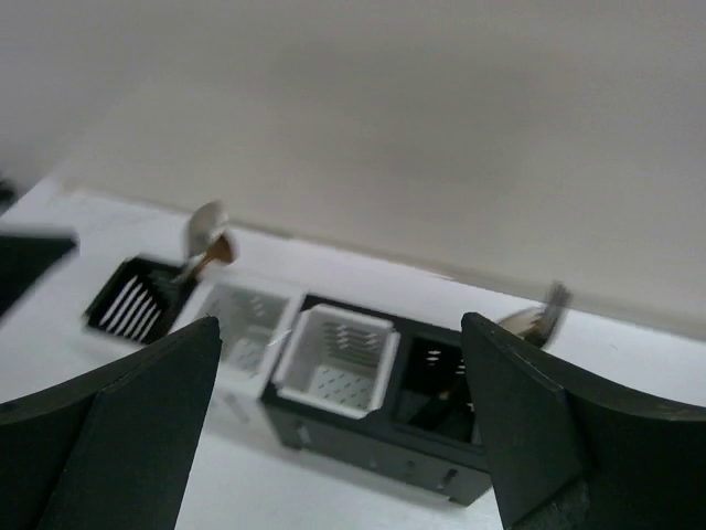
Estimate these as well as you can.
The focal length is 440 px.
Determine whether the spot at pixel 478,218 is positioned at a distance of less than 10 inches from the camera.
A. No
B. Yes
A. No
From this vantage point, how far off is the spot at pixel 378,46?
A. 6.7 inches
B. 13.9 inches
B. 13.9 inches
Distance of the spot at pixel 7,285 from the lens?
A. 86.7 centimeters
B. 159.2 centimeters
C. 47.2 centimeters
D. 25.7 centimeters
D. 25.7 centimeters
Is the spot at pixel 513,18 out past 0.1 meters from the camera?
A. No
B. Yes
B. Yes
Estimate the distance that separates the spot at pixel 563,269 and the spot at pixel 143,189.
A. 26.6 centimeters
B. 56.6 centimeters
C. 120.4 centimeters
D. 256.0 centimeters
B. 56.6 centimeters
